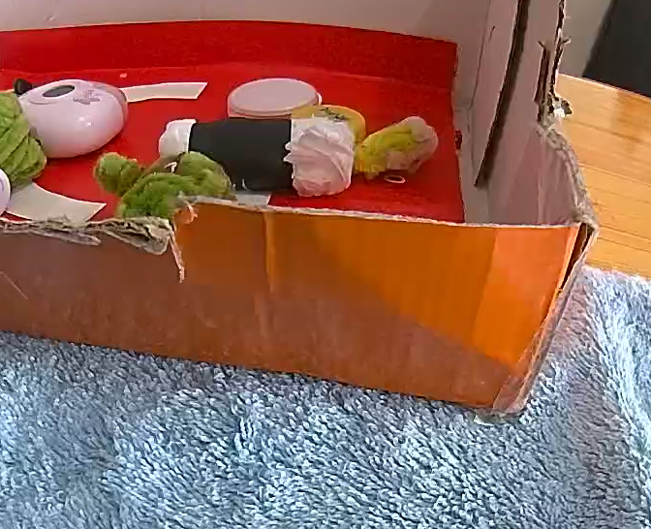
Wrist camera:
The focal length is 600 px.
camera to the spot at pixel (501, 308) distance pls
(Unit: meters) Approximately 0.113 m.
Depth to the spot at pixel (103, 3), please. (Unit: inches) Approximately 11.2 in.
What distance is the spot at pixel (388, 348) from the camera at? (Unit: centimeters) Its depth is about 12.6 cm.
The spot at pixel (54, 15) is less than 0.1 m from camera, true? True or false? False
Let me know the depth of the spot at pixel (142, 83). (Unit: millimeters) The depth is 289 mm.
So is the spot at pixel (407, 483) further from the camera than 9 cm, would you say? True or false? True
